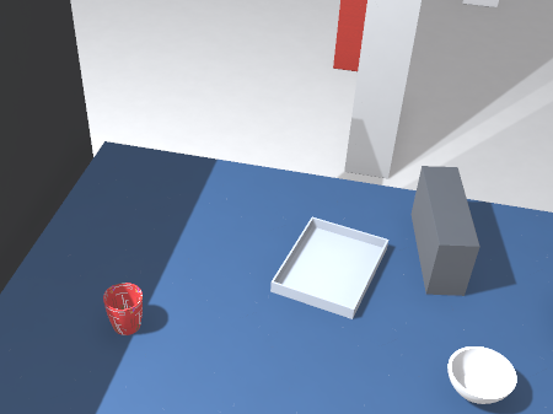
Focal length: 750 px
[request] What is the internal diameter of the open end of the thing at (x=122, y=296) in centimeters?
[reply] approx. 5.1 centimeters
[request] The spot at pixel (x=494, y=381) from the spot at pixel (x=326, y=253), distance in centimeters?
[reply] approx. 33.0 centimeters
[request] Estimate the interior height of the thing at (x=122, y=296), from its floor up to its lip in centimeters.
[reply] approx. 5.6 centimeters
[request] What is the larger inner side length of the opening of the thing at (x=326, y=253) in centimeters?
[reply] approx. 16.5 centimeters
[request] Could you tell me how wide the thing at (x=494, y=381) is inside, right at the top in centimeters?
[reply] approx. 7.8 centimeters
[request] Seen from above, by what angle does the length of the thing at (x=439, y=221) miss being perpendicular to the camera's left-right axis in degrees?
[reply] approx. 2 deg
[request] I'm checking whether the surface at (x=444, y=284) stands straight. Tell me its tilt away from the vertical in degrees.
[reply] approx. 0 deg
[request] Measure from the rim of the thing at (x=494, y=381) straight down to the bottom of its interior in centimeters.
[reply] approx. 3.3 centimeters
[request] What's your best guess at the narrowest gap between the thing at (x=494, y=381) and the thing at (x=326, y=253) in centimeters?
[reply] approx. 15.5 centimeters
